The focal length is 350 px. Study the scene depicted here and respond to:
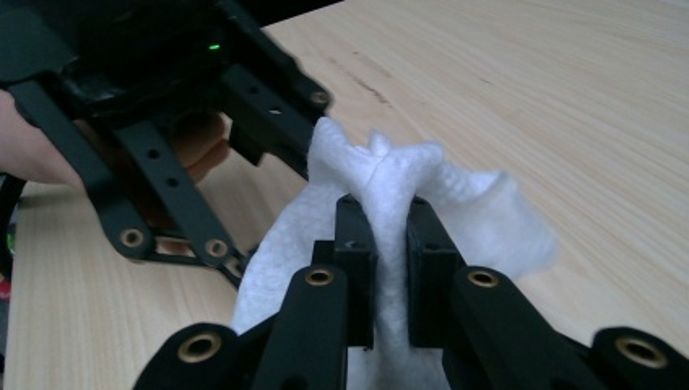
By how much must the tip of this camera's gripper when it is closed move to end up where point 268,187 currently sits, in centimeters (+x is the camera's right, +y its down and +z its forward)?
(-5.7, -1.1, 11.5)

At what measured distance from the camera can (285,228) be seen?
97 millimetres

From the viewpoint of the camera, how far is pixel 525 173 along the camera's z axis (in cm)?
21.7

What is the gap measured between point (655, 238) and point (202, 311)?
233 mm

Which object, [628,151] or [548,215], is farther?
[628,151]

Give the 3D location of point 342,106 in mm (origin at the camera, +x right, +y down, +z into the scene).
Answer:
(-2, -70, 279)

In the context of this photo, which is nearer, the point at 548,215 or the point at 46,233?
the point at 548,215

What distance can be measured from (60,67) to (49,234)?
0.168 meters

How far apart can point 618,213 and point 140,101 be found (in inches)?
9.11

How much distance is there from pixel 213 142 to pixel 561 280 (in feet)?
0.582

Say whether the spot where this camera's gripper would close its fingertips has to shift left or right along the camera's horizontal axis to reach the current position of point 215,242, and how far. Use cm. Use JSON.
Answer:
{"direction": "left", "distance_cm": 4.7}

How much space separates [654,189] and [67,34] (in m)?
0.276

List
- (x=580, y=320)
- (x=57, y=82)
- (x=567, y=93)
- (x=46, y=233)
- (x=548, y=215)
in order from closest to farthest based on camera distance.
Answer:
(x=57, y=82) → (x=580, y=320) → (x=548, y=215) → (x=46, y=233) → (x=567, y=93)

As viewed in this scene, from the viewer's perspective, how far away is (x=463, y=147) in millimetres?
236

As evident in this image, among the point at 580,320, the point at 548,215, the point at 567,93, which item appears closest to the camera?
the point at 580,320

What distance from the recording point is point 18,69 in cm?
9.7

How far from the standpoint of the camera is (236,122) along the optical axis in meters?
0.138

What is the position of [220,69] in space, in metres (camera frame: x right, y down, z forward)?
(-0.043, -0.044, 0.122)

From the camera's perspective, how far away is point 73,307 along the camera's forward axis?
18.2 cm

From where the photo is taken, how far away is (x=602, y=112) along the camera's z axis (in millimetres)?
247

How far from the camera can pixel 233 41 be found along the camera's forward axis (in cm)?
12.7

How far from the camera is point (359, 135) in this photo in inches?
9.94

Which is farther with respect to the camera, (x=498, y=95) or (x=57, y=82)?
(x=498, y=95)

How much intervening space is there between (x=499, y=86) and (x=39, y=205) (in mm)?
343

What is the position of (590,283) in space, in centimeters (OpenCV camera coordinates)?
(11.8, 4.2, 16.7)

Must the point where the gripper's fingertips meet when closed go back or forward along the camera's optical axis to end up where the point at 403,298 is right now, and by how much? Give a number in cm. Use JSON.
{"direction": "back", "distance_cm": 3.1}

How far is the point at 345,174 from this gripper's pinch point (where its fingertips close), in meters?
0.020
